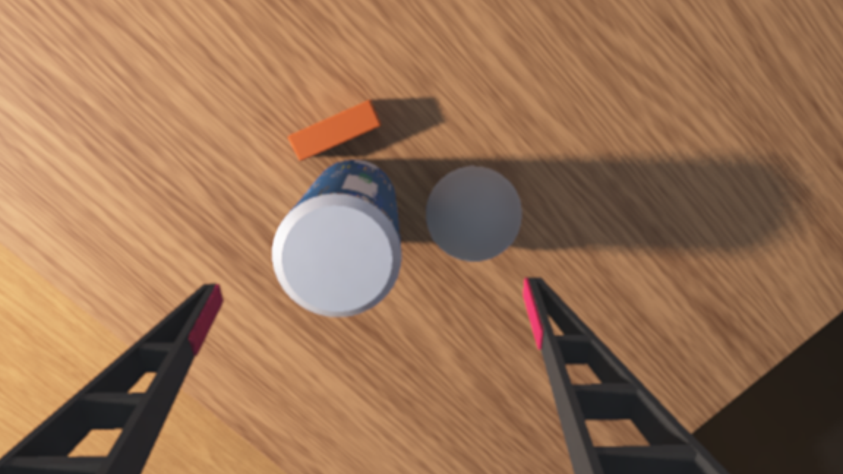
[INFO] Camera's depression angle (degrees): 76°
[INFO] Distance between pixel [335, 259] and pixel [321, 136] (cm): 11.8 centimetres
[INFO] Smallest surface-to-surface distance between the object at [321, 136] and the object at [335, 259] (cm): 1.0 centimetres
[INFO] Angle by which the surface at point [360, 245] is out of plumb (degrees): 90°
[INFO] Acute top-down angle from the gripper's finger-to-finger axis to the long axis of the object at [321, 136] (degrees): 22°
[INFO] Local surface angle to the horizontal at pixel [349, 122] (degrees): 0°
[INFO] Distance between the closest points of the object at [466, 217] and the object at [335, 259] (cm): 1.7 centimetres
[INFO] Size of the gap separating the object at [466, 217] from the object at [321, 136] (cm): 4.7 centimetres
